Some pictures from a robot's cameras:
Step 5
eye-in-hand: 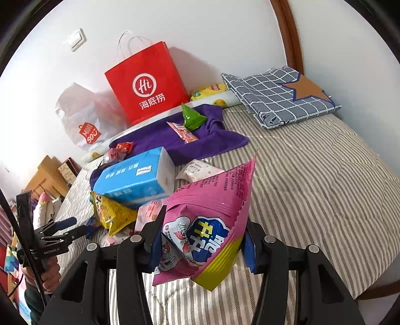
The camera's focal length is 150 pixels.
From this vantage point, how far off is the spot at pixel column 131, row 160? ~9.9 in.
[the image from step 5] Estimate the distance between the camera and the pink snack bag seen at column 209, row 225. ~3.3 in.
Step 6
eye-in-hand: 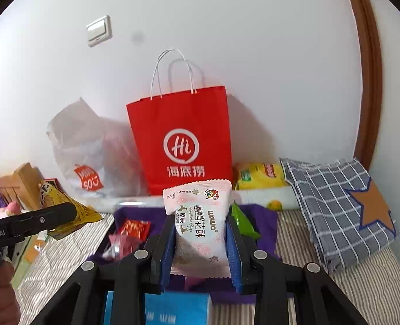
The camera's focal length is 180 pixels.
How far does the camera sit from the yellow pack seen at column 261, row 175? ~17.8 in.
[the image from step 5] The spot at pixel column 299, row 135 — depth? ~10.1 in.
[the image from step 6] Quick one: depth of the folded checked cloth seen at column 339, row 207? ~12.0 in.
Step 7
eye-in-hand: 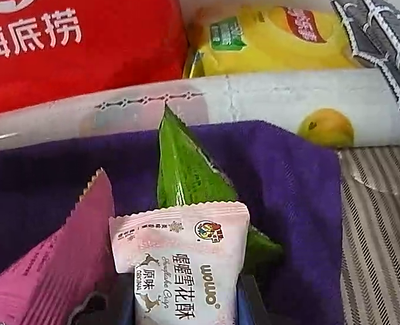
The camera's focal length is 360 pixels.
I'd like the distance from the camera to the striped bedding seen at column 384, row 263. ~7.0 in.
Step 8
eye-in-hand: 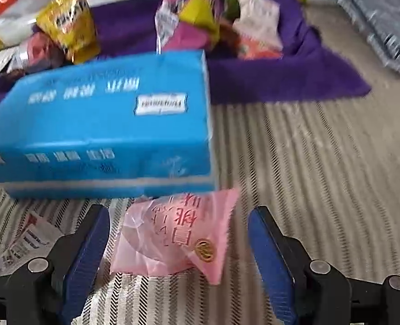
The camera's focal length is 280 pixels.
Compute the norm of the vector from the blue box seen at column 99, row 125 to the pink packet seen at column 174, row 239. ~2.7 in.
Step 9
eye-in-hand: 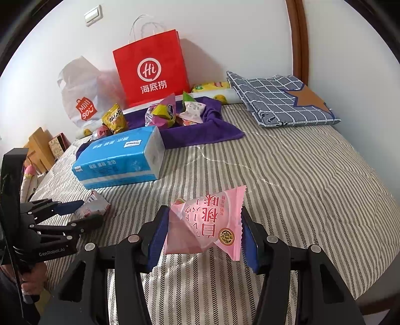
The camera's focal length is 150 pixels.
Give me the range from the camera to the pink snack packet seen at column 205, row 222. ~4.3 in.
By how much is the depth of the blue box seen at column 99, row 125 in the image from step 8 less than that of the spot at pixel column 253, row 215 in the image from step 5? 1.6 in.
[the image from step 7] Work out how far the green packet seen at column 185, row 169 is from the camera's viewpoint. ~6.4 in.
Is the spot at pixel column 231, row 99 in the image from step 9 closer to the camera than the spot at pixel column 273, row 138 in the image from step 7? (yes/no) No.
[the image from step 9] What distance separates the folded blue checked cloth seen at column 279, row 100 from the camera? ~13.8 in.
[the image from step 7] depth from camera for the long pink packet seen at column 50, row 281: ~4.0 in.
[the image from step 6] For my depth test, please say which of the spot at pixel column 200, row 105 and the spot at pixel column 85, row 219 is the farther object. The spot at pixel column 200, row 105.
